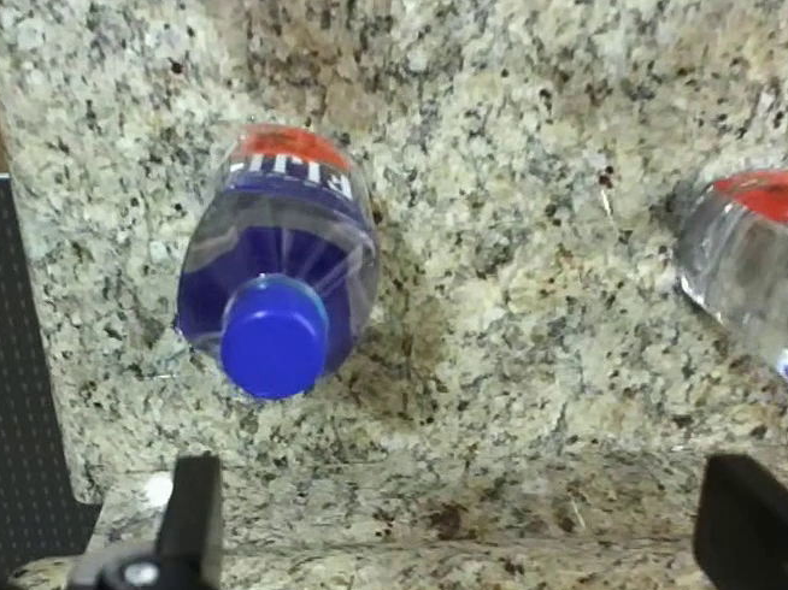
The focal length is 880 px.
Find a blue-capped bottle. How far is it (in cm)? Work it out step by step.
Pixel: (283, 248)
Edges: (197, 225), (371, 306)
Span in the image = sqrt((371 - 197)^2 + (306 - 225)^2) = 192 px
Physical span ≈ 6.1 cm
Depth = focal length * physical span / span in the image = 880 * 6.1 / 192 = 28.0 cm
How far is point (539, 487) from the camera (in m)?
0.440
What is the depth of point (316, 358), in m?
0.247
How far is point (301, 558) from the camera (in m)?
0.378
